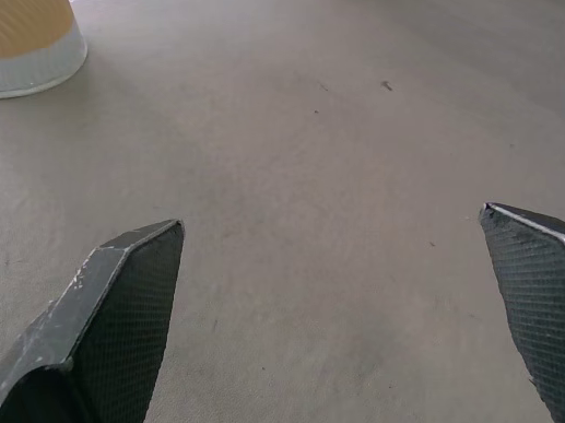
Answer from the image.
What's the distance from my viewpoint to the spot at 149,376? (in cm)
7.9 centimeters.
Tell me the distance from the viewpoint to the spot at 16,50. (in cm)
18.2 centimeters.
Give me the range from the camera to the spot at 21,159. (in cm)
16.8 centimeters.
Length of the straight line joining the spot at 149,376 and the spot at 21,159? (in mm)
127 millimeters.
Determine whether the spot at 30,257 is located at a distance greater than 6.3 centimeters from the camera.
Yes.
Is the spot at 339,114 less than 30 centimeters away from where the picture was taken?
Yes.
